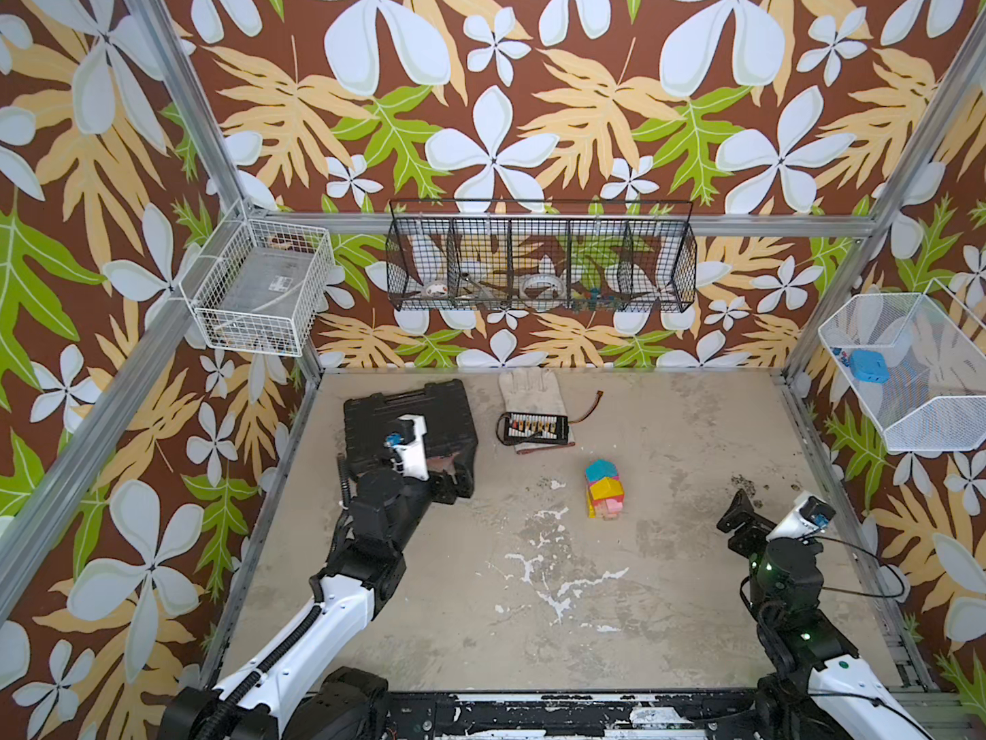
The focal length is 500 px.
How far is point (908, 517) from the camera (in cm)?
88.2
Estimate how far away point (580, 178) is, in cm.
89.2
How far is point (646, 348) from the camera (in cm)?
121.4
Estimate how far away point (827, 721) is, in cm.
61.3
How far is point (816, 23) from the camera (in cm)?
72.0
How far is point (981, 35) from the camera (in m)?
0.719
